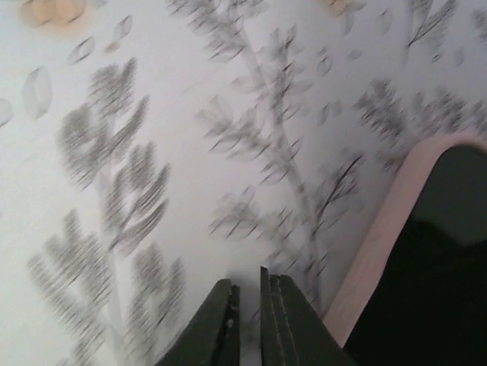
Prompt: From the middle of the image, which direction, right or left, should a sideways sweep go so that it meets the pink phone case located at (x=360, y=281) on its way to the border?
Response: right

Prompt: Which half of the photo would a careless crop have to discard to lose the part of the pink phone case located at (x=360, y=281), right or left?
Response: right

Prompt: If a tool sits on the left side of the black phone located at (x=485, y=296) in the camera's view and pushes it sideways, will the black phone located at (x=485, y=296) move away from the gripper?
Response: yes

